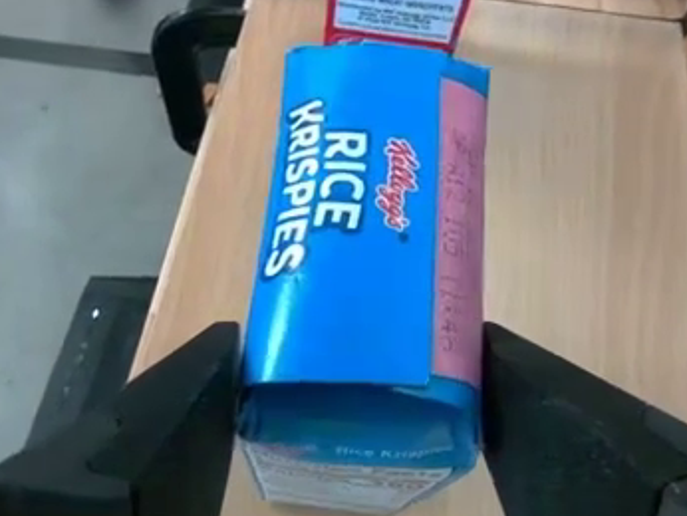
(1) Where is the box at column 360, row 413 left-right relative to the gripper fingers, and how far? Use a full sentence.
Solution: For the fingers to line up with the box at column 360, row 413, the hand should shift 0.002 metres left.
